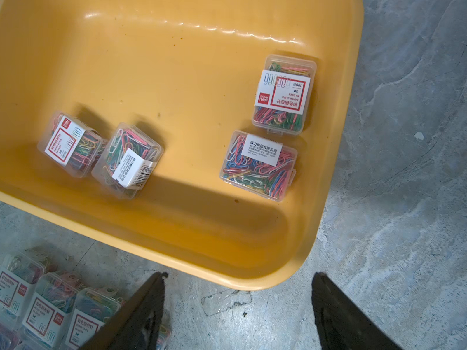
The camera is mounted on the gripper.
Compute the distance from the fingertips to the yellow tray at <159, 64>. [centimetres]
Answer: Around 25.1cm.
